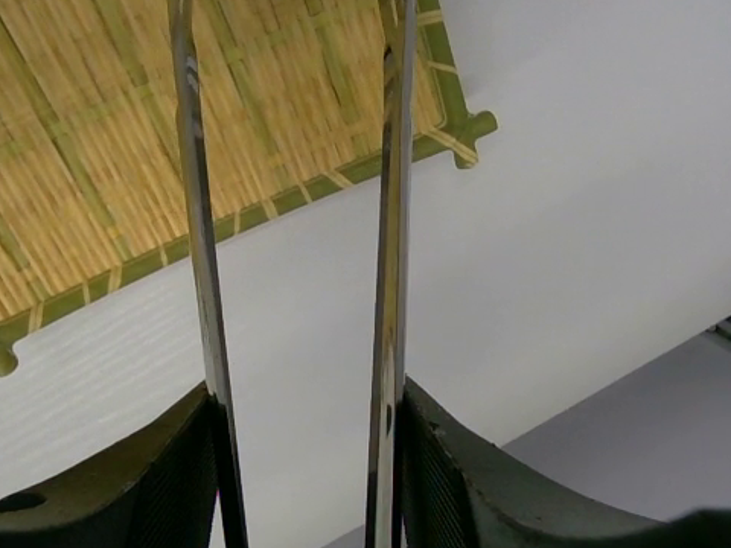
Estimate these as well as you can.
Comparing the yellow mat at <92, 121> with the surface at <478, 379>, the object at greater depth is the surface at <478, 379>.
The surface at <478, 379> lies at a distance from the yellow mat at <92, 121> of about 23.5 centimetres.
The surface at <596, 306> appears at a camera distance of 34.6 centimetres.
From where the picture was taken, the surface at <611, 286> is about 34.3 centimetres away.
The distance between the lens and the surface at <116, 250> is 22.5 centimetres.
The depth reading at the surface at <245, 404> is 28.8 centimetres.
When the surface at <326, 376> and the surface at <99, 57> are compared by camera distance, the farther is the surface at <326, 376>.
